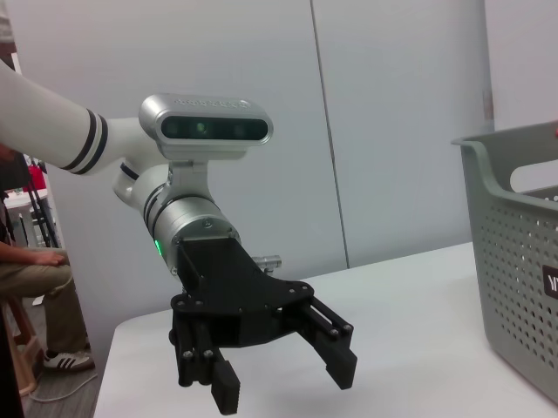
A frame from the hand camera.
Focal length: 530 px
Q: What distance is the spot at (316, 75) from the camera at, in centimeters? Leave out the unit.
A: 80.9
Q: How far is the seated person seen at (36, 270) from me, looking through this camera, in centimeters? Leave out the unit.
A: 223.7
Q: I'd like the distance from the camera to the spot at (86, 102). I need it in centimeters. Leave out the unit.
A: 75.8
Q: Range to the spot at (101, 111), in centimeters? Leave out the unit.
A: 76.3
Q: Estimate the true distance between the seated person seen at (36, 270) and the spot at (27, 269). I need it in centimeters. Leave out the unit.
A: 3.8
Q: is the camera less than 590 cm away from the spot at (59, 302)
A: yes
